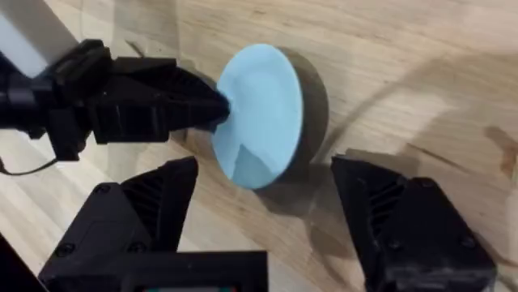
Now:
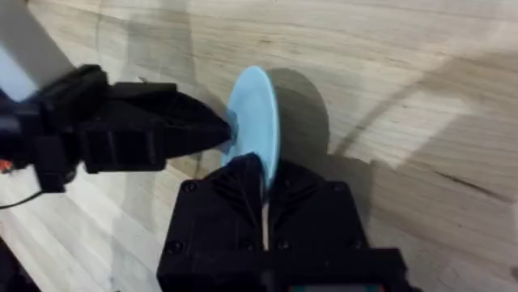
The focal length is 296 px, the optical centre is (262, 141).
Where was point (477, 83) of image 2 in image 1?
[453, 64]
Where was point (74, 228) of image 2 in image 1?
[54, 193]
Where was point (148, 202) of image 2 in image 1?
[133, 168]
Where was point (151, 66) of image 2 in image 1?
[141, 31]
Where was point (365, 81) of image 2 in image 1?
[352, 57]
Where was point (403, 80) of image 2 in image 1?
[387, 58]
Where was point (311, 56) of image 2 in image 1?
[302, 29]
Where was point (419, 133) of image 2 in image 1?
[397, 108]
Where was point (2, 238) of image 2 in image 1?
out of view
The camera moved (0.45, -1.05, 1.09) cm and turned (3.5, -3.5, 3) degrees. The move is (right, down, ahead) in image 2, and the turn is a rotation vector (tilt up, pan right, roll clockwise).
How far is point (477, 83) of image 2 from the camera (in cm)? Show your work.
Same point in image 1: (453, 64)
Lens distortion: small
Corrected for the turn = (453, 64) rotated by (-3.5, 3.5, -3) degrees = (472, 70)
Disparity in y = 70 - 83 = -13 px
Pixels from centre = 70 - 141 = -71 px
Depth = (focal length × move down - pixels from centre × move ahead) / disparity = (296 × (-1.05) - (-71) × 1.09) / (-13) = (-310.8 - (-77.39)) / (-13) = -233.41 / (-13) = 18.0 cm
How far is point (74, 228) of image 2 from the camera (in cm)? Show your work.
Same point in image 1: (54, 193)
Lens distortion: small
Corrected for the turn = (54, 193) rotated by (-3.5, 3.5, -3) degrees = (81, 220)
Disparity in y = 220 - 228 = -8 px, too small to triangulate
Estimated depth ≈ 45.7 cm
